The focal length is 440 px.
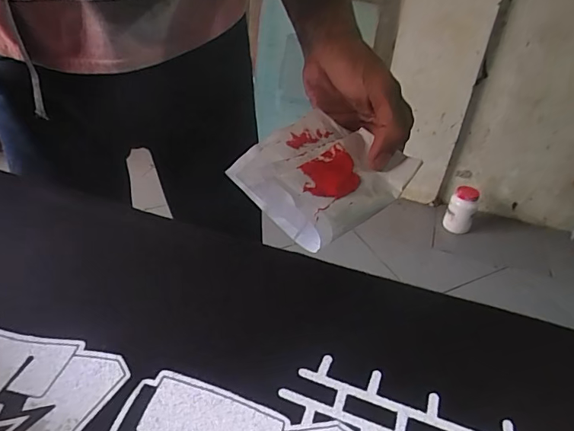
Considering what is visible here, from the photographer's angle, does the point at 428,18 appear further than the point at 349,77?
Yes

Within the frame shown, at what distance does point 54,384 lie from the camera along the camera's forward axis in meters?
0.14

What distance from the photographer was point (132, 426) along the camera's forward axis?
0.13 meters

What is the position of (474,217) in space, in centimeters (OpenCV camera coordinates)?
(70.0, 0.7, 164.8)

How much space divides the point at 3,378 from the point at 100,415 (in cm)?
3.6

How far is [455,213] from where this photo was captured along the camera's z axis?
63.55 inches

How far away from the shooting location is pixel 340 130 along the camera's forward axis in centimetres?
33.4

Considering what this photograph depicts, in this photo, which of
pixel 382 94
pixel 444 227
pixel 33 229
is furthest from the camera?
pixel 444 227

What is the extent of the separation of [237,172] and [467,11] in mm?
1376

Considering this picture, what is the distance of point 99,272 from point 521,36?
1.40m

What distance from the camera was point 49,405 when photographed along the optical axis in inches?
5.44

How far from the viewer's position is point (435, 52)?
1.46 metres

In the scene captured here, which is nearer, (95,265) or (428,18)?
(95,265)

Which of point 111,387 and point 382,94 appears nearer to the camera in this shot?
point 111,387

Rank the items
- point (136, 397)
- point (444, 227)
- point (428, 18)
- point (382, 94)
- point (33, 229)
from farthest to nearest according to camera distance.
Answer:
point (444, 227), point (428, 18), point (33, 229), point (382, 94), point (136, 397)

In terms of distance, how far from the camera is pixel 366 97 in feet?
1.02

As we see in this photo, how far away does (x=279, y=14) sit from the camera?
1648 millimetres

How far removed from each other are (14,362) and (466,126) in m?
1.64

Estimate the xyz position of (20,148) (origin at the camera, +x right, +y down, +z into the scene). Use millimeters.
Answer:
(-328, -82, 544)

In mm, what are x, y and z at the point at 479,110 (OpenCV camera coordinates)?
(673, -365, 1541)

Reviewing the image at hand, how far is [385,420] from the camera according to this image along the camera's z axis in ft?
0.46

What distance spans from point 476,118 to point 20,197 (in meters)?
1.46

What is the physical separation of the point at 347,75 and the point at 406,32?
130.3cm
